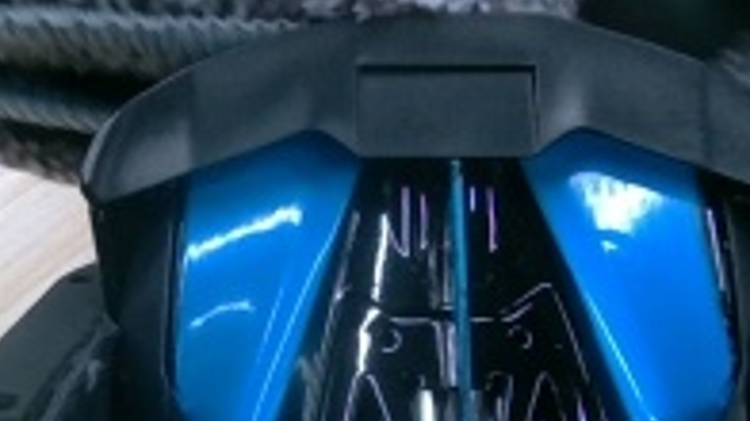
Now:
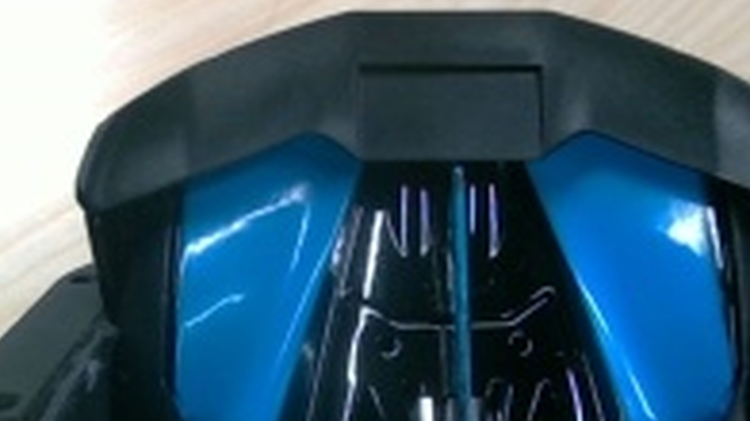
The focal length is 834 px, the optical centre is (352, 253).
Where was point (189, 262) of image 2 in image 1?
moved
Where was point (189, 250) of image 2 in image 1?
moved
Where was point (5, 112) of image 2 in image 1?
out of view
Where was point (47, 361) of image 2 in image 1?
on the gripper
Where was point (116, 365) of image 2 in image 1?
on the gripper
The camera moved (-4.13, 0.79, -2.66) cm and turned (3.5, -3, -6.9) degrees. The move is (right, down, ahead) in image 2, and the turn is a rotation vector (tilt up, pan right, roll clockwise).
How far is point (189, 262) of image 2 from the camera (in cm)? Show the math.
Match in image 1: it moved, so can't triangulate
Depth ≈ 7.8 cm
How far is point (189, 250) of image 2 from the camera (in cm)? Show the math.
Match in image 1: it moved, so can't triangulate
Depth ≈ 7.8 cm
